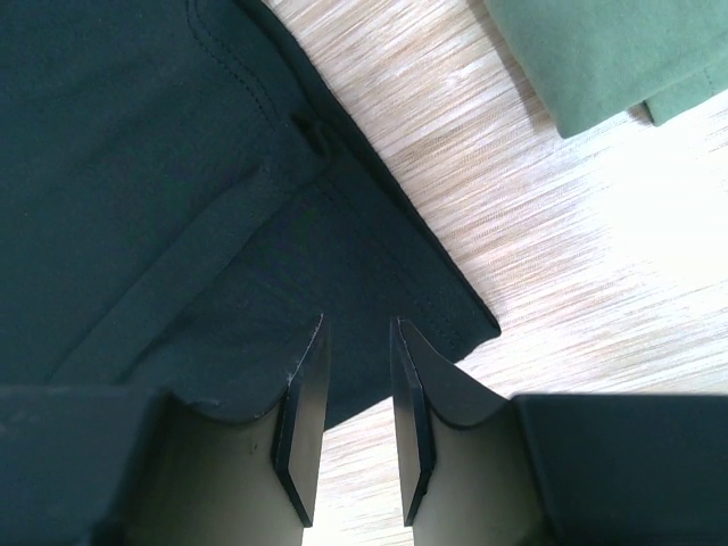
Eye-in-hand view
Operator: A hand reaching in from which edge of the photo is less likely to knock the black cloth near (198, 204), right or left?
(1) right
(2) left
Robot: 1
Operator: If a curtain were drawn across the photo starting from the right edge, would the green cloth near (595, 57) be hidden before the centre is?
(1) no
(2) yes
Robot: 2
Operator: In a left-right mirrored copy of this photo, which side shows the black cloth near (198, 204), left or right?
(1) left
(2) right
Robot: 2
